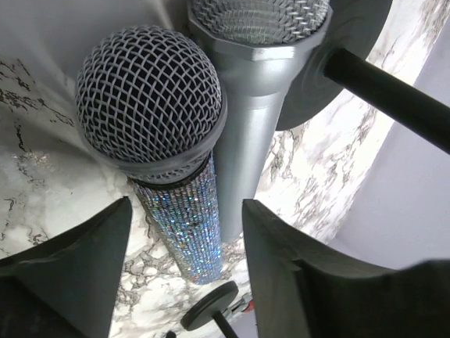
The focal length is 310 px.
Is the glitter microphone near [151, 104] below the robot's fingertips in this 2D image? No.
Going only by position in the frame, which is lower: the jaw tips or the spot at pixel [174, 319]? The spot at pixel [174, 319].
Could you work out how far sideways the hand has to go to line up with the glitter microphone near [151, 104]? Left by 8 mm.
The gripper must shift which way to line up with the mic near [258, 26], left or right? Right.
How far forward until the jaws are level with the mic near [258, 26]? Approximately 9 mm.
